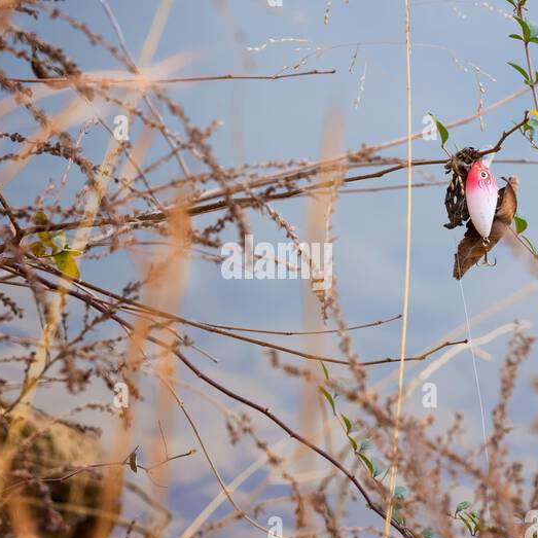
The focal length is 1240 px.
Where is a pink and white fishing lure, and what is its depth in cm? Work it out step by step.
Location: (481, 196)
Endpoints: (481, 159), (482, 238)
Apparent span = √((482 − 481)² + (238 − 159)²) = 79 px
Physical span ≈ 6.0 cm
Depth = focal length × physical span / apparent span = 1240 × 6.0 / 79 = 94.2 cm
